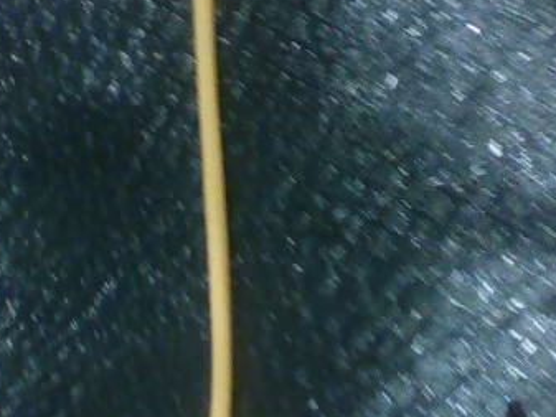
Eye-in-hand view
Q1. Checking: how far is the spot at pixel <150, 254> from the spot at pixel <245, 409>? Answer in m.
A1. 0.056 m

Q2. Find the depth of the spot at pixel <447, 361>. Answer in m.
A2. 0.302 m

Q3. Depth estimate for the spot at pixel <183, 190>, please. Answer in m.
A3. 0.303 m

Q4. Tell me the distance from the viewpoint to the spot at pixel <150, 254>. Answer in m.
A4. 0.307 m

